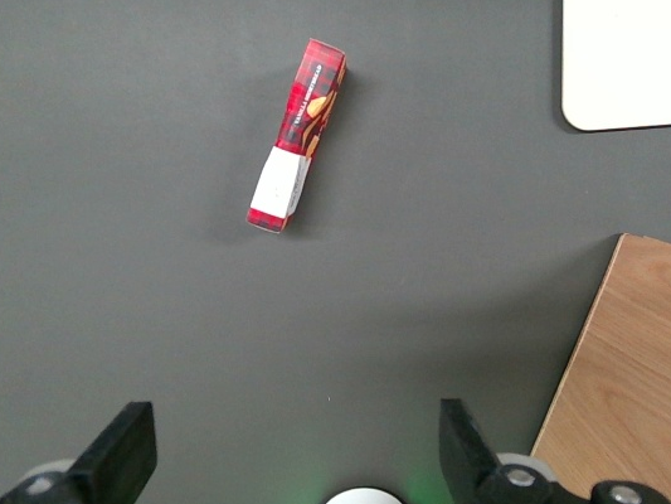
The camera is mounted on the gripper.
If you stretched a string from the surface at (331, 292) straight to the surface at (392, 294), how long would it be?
0.08 m
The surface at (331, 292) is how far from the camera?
0.67 m
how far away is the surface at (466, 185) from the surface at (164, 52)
0.42 m
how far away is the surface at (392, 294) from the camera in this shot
0.67 m
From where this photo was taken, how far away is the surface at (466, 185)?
0.64 m
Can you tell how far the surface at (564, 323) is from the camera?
0.67 m
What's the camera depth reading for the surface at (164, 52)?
0.61 m
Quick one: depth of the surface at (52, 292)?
0.67 m
